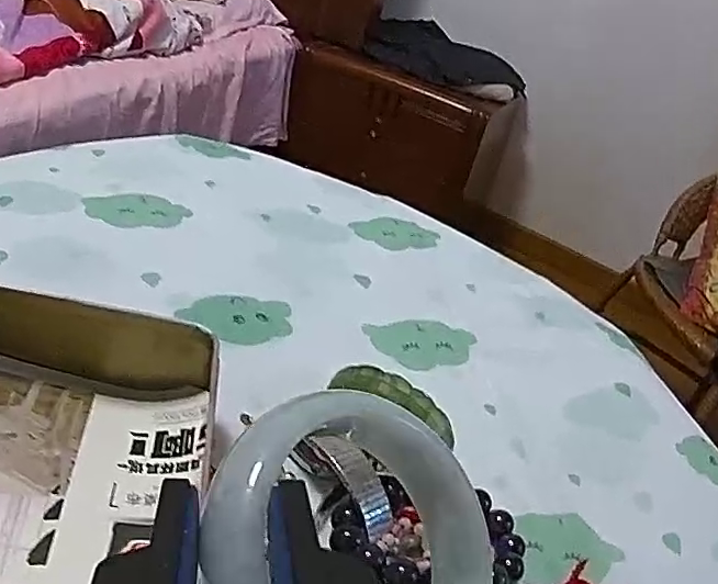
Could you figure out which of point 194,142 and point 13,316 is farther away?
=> point 194,142
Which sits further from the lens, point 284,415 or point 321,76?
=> point 321,76
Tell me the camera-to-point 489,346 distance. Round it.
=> about 16 inches
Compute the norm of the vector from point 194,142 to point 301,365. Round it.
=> about 10 inches
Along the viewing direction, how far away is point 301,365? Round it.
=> about 14 inches
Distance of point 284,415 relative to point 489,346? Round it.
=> about 11 inches
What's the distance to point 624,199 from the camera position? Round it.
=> about 74 inches
